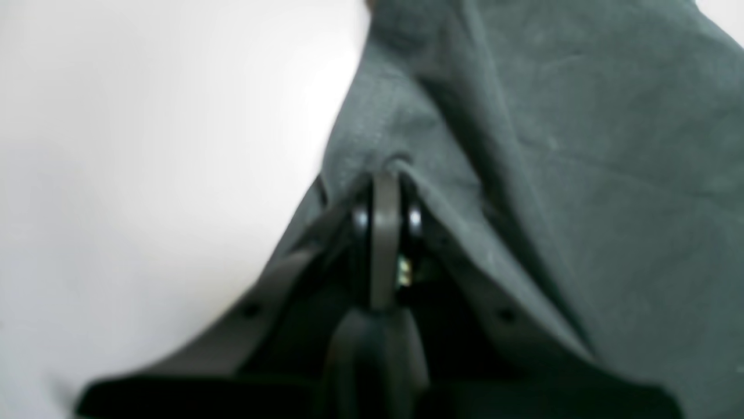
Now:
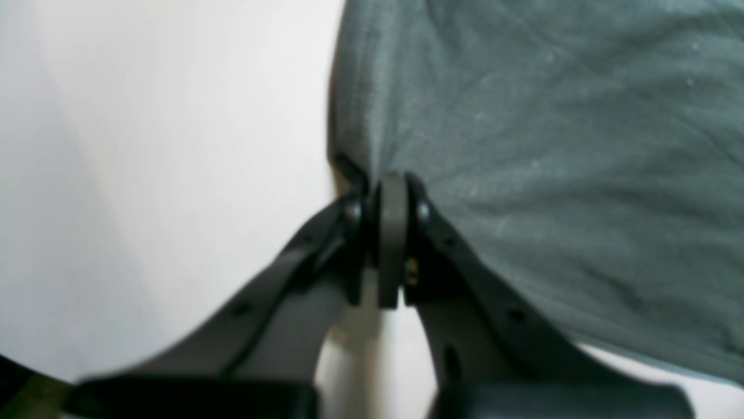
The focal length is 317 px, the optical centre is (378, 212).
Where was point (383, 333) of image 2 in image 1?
out of view
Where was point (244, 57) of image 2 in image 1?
out of view
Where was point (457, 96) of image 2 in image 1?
out of view
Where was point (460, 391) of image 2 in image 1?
on the gripper
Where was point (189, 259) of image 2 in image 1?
out of view
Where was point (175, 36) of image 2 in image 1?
out of view
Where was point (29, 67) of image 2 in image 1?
out of view
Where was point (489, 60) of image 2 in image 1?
out of view
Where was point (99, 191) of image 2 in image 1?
out of view
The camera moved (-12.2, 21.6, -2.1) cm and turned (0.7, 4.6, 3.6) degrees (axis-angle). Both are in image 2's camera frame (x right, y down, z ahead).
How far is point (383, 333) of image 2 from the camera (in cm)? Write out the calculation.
Same point in image 1: out of view, so can't triangulate
Depth ≈ 12.0 cm
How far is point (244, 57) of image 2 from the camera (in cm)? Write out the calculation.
Same point in image 1: out of view, so can't triangulate
Depth ≈ 11.4 cm
